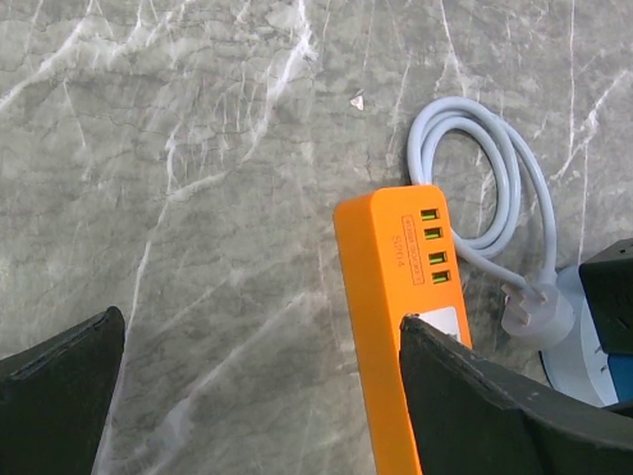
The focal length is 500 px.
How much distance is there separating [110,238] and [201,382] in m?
0.071

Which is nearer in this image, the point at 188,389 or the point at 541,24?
the point at 188,389

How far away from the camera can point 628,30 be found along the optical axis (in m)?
0.463

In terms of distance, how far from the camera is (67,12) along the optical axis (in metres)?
0.201

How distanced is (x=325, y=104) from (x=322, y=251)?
7.8 centimetres

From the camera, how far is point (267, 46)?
9.94 inches

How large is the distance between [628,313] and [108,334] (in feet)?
0.958

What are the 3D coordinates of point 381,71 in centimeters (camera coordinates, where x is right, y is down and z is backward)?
(3.7, -9.4, -29.3)

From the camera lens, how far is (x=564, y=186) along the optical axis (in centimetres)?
37.5

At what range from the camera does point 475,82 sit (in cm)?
33.7

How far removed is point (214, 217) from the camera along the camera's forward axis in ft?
0.728

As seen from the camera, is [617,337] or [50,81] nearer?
[50,81]

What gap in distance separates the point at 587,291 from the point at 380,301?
0.161 meters

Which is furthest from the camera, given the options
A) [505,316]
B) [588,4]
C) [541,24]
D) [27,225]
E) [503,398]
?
[588,4]

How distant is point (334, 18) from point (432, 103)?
0.072m

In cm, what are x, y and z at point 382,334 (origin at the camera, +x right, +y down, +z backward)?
(3.1, 4.5, -23.3)

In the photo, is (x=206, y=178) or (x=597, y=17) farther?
(x=597, y=17)

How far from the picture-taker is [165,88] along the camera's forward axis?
21.9 cm

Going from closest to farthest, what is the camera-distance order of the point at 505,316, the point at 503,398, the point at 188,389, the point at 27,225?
1. the point at 503,398
2. the point at 27,225
3. the point at 188,389
4. the point at 505,316

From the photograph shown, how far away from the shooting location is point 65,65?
0.646 ft

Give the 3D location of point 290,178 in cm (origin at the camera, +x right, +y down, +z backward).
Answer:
(-1.3, -2.9, -24.7)

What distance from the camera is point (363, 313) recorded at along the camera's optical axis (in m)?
0.240

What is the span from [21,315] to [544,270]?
277 mm
